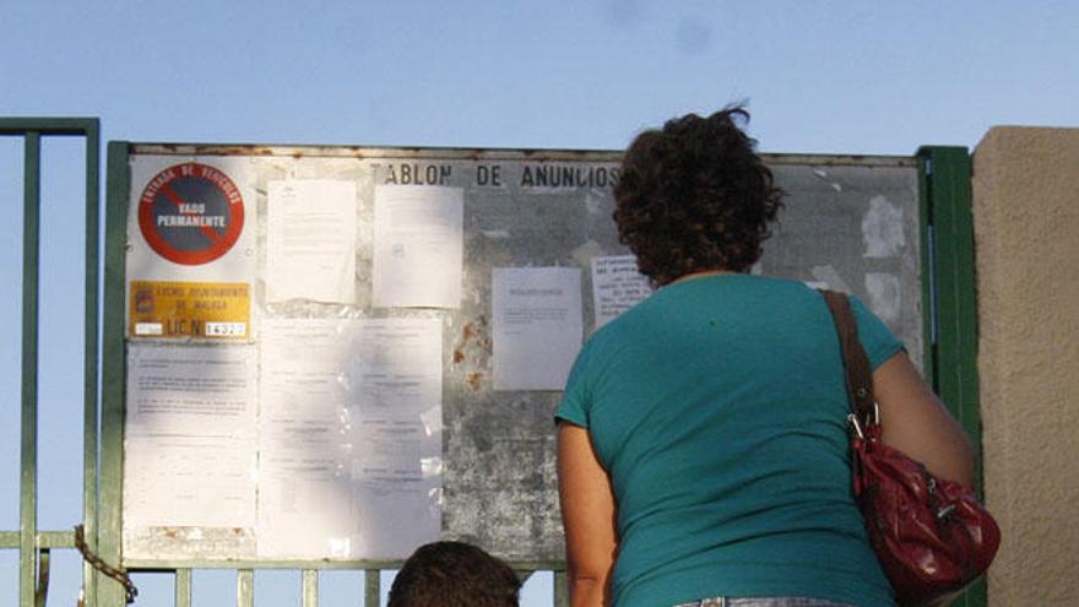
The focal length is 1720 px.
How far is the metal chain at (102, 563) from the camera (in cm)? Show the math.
Edge pixels: (73, 530), (136, 599)
Physical size ≈ 26.5 cm
Size in the image = √((136 − 73)² + (599 − 530)²) = 93 px
Depth = focal length × physical size / size in the image = 1720 × 26.5 / 93 = 490.1 cm
